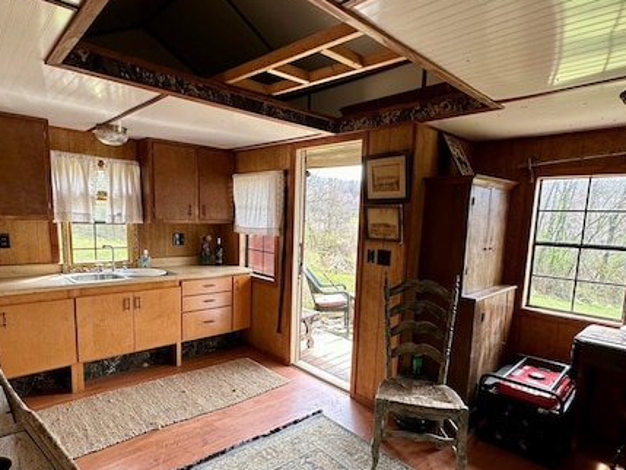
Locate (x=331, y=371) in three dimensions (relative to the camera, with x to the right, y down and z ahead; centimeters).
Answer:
(19, 141, 382)

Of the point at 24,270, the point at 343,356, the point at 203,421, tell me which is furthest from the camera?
the point at 343,356

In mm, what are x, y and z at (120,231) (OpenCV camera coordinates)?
(-1956, -14, 3915)

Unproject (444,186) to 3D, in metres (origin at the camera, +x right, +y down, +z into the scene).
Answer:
(0.93, -0.33, 2.81)

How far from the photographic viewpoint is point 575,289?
294 centimetres

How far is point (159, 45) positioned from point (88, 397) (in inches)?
119

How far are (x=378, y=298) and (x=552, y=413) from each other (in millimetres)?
1352

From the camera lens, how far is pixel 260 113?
2.72 meters

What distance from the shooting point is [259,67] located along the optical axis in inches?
86.7

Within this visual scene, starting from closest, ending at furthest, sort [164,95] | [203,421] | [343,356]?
[164,95], [203,421], [343,356]

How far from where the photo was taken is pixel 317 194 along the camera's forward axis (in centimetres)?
648

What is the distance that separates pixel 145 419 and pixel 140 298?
1.11m

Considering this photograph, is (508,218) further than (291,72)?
Yes

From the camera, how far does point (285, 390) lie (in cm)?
329

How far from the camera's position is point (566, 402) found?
244 centimetres

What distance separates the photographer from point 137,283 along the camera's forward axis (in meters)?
3.42

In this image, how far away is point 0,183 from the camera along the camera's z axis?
2927mm

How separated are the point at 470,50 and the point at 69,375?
3721 mm

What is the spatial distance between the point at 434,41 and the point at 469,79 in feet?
1.63

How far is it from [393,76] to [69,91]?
7.08ft

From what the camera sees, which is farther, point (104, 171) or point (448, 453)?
point (104, 171)

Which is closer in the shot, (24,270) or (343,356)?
(24,270)

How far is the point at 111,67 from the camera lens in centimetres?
201
